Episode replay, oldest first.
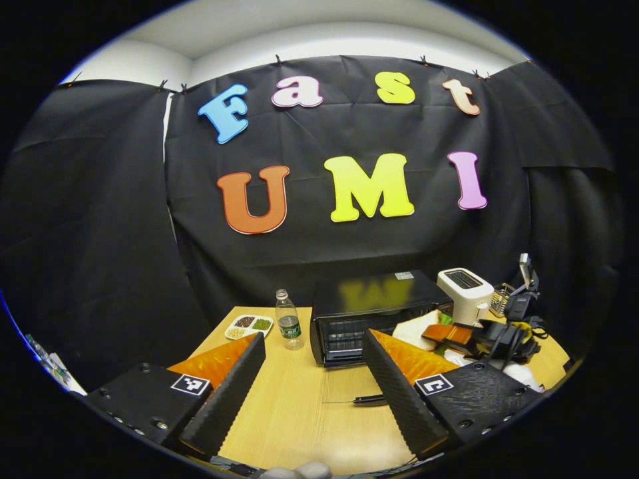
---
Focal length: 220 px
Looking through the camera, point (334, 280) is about 588 mm away.
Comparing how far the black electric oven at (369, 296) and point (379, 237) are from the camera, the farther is point (379, 237).
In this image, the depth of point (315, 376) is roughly 416 mm.
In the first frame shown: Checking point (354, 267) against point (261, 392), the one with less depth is point (261, 392).
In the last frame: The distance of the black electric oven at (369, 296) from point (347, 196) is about 463 mm.
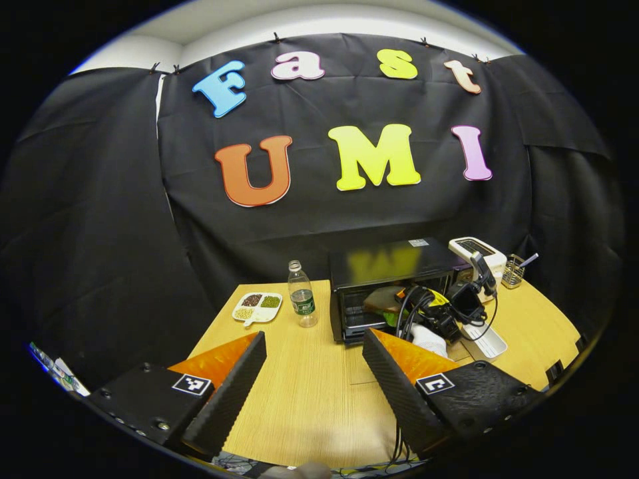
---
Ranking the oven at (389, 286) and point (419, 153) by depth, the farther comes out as point (419, 153).
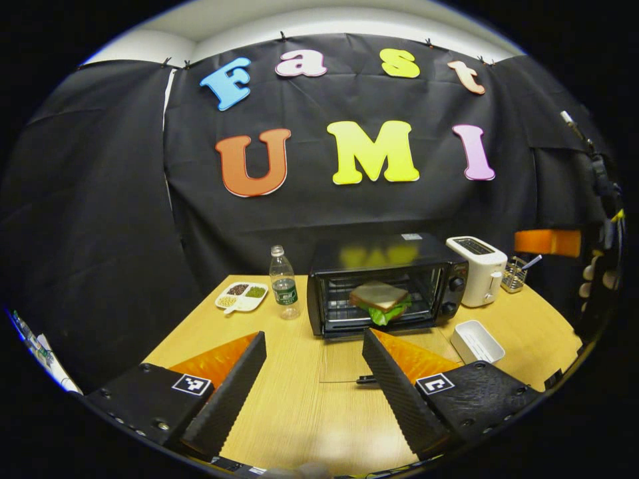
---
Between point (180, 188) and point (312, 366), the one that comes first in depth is point (312, 366).
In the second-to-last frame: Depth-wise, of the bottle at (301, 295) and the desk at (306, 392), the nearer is the desk.
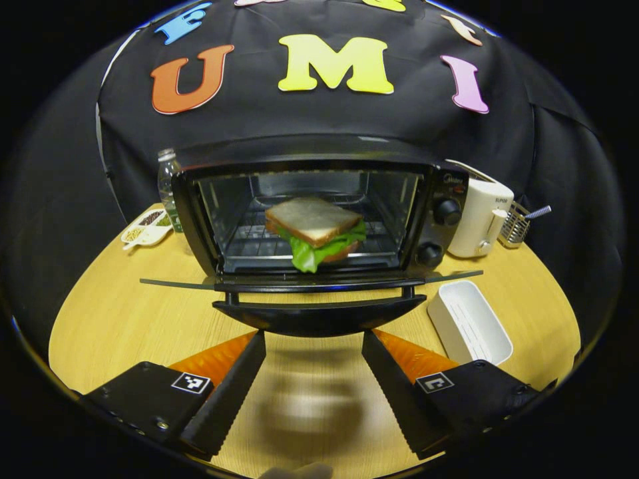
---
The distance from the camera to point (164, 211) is 445 mm.
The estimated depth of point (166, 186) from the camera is 261 mm.
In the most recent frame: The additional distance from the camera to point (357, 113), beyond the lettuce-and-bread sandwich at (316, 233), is 248 mm.
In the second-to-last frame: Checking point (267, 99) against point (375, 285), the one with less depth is point (375, 285).
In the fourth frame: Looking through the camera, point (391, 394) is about 77 mm away.
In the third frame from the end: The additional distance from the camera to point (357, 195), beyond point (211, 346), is 304 mm.
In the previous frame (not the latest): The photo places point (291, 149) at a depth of 716 mm.
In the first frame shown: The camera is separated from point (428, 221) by 769 mm.
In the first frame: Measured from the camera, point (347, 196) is 788 mm away.
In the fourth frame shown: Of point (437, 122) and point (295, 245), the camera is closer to point (295, 245).
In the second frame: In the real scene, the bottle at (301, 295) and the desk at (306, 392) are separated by 267 mm, point to point.
